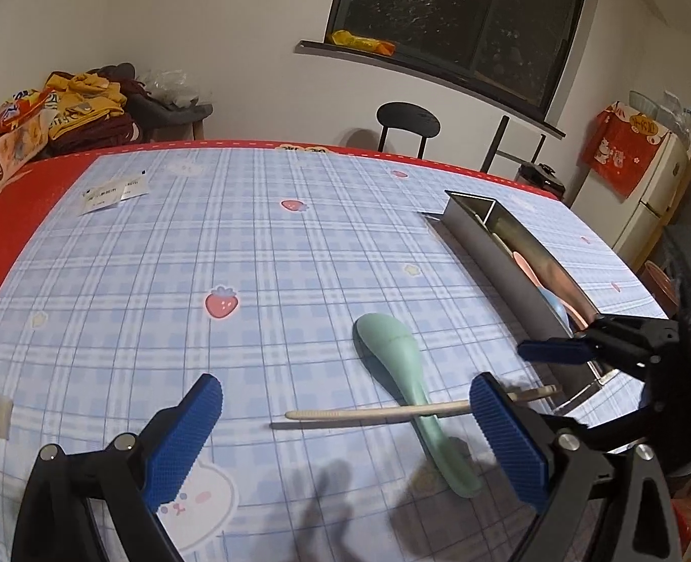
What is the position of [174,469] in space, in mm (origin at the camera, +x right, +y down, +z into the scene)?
(-47, 51, 65)

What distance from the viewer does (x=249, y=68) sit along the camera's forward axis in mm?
917

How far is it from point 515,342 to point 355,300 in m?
0.151

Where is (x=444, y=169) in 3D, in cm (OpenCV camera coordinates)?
(19.7, -22.3, 57.4)

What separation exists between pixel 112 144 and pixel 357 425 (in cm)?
71.7

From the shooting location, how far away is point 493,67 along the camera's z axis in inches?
47.94

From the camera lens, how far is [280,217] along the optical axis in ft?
1.025

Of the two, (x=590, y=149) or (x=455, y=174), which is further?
(x=590, y=149)

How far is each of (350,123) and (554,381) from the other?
1.226 metres

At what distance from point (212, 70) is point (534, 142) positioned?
5.456ft

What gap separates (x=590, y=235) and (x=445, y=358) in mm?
642

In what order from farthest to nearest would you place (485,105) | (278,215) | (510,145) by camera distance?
(510,145), (485,105), (278,215)

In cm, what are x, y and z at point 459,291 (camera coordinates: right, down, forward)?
(11.0, 0.9, 28.7)

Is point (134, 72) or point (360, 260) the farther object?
point (134, 72)

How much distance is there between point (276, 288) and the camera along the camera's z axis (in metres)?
0.237

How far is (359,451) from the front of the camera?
0.156m

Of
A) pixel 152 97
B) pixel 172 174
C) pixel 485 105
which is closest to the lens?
pixel 172 174

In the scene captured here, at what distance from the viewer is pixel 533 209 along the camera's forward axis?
0.554m

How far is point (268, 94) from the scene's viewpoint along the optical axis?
1007mm

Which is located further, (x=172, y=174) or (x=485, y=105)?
(x=485, y=105)

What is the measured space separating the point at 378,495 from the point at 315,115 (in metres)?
1.262

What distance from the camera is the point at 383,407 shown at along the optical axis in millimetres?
181

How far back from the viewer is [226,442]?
0.143m
